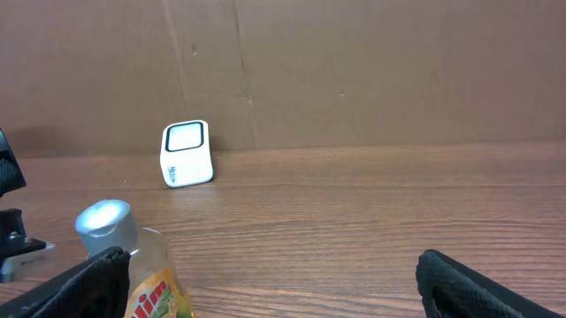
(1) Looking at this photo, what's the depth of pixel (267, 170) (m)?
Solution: 0.56 m.
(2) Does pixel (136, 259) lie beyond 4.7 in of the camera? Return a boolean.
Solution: True
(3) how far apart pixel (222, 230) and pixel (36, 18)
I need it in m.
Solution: 0.63 m.
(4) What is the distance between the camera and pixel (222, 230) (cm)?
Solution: 41 cm.
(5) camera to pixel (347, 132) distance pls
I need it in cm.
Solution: 61 cm.
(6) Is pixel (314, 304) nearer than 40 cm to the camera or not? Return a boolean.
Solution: True
